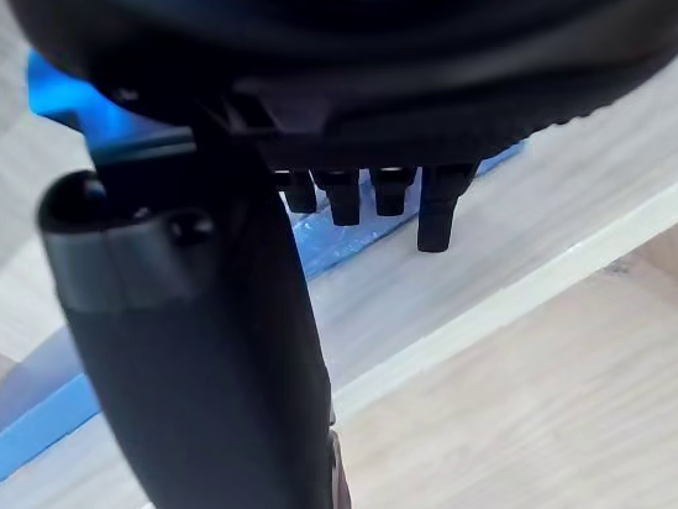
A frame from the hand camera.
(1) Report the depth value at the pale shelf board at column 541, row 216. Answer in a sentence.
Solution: Its depth is about 125 mm.
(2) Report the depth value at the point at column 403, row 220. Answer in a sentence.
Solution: Its depth is about 155 mm.
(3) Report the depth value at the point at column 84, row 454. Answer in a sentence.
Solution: Its depth is about 211 mm.
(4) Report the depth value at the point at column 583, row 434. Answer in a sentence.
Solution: Its depth is about 309 mm.
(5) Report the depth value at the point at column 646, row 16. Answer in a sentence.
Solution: Its depth is about 43 mm.
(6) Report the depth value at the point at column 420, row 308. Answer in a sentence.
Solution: Its depth is about 127 mm.
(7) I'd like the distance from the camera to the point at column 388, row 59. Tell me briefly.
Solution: Maybe 51 mm.
